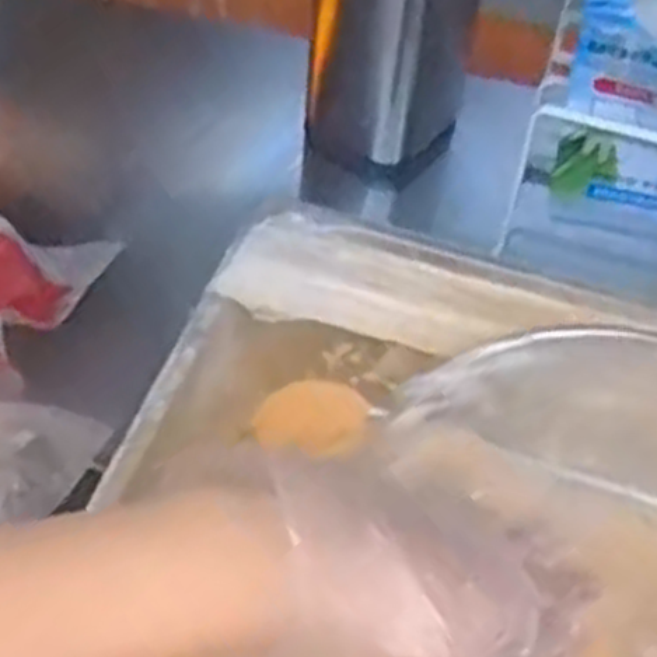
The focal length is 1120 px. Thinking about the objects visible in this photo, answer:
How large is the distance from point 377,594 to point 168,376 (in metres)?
0.23

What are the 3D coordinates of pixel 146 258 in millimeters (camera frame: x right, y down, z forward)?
(-192, -73, 1180)

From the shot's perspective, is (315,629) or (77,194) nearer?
(315,629)

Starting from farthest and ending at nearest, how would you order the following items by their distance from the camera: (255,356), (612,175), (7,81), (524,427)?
(7,81) > (612,175) > (255,356) > (524,427)

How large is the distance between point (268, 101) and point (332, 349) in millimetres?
503

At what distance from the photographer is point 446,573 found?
381 mm

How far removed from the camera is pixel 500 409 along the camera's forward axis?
1.780 ft

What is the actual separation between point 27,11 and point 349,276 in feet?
1.77

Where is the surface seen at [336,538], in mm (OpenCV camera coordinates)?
(3, 67, 356)

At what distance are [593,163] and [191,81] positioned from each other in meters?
0.49

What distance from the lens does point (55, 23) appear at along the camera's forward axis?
1.01 metres

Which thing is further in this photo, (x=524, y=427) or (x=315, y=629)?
(x=524, y=427)

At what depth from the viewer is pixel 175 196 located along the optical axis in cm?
116.3

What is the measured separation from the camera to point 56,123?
1.07 m

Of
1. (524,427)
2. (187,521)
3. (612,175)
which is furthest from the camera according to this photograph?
(612,175)

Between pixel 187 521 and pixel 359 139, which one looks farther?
pixel 359 139

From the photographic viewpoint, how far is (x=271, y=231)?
0.61 metres

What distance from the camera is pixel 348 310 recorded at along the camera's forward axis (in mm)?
595

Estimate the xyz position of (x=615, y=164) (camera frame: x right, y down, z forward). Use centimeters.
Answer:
(18.8, -10.7, 74.8)

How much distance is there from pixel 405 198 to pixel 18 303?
38.0 cm

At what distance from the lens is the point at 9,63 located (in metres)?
1.01

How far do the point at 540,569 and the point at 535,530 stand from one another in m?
0.02

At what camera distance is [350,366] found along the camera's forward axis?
27.90 inches
